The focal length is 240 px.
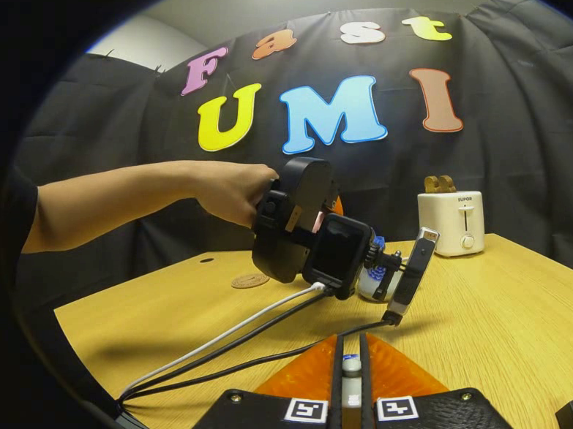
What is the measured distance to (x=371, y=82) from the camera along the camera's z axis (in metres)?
0.65

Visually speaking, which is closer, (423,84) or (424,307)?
(424,307)

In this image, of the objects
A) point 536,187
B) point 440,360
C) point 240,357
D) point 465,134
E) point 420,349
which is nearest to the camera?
point 440,360

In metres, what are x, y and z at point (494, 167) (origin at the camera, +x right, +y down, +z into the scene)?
(0.640, -0.198, 0.515)

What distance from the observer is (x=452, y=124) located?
0.57 m

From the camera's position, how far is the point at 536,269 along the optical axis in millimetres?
226

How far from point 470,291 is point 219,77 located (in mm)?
1228

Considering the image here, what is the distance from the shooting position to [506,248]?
0.37 m

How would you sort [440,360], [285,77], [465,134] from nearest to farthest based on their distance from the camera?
[440,360]
[465,134]
[285,77]

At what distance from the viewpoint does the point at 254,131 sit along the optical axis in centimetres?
80.8

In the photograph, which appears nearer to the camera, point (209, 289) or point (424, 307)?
point (424, 307)

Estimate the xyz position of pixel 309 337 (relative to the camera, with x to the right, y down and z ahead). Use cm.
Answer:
(2.0, 17.3, 25.5)

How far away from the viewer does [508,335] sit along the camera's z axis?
127 millimetres

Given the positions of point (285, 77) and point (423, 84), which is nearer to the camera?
point (423, 84)

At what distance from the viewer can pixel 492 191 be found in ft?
1.73

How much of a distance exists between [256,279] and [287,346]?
291 millimetres

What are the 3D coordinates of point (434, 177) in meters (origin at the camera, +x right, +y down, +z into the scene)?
(0.365, -0.118, 0.501)

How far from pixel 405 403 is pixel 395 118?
2.574ft

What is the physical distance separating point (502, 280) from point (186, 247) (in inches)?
43.09

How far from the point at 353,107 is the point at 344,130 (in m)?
0.10

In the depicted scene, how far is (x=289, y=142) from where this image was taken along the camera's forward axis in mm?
765

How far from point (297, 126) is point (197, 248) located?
697mm

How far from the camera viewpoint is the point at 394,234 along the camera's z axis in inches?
26.24
